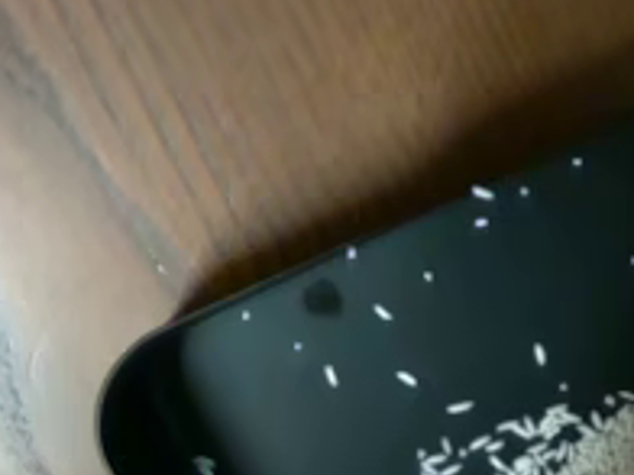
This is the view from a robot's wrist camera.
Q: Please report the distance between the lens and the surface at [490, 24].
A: ~29.7 cm
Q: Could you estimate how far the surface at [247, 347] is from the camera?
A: ~30.2 cm
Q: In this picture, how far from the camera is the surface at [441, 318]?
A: ~30.4 cm
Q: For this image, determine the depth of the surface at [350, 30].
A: ~29.5 cm
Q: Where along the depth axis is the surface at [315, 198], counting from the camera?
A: ~30.0 cm
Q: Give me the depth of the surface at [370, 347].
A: ~30.4 cm
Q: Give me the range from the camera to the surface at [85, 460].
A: ~30.6 cm
